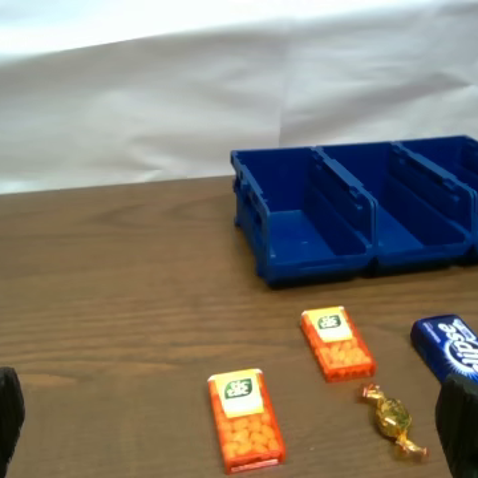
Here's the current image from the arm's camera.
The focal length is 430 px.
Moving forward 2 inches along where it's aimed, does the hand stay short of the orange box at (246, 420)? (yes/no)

yes

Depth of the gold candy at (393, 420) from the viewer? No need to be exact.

~11 inches

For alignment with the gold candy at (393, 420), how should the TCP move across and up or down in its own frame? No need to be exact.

right: 4 inches, then down: 6 inches

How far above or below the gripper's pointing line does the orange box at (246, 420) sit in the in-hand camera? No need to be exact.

down: 6 inches

